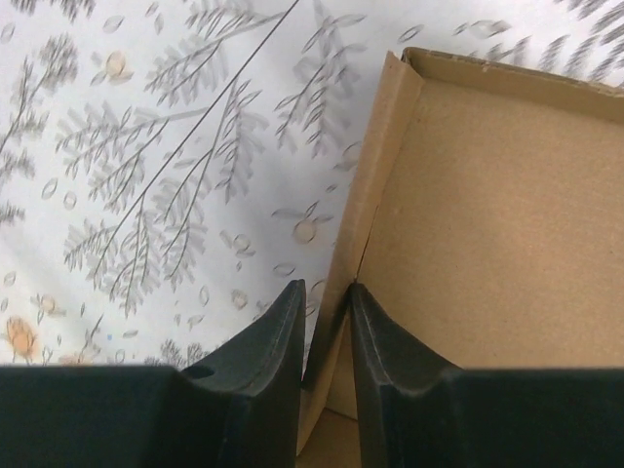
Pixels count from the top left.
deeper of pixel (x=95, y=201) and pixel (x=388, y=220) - Pixel (x=95, y=201)
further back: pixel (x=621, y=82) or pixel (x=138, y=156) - Pixel (x=138, y=156)
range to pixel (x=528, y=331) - 0.134m
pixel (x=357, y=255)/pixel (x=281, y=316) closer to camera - Pixel (x=281, y=316)
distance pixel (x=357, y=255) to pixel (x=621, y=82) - 0.093m
